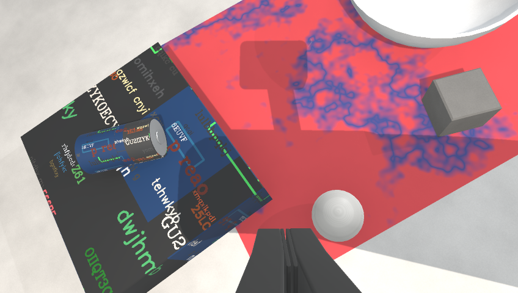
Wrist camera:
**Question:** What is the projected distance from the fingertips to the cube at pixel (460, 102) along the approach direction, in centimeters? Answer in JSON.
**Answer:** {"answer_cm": 12}

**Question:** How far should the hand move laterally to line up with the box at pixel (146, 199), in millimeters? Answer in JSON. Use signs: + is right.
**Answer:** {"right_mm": -100}

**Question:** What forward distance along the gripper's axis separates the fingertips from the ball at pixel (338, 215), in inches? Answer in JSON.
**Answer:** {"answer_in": 4}

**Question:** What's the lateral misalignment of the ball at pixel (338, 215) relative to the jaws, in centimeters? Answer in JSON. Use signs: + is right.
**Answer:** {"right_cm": 5}

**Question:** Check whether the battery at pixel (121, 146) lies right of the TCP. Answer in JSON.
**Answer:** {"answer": false}

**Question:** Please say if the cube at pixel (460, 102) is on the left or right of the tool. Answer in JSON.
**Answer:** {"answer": "right"}

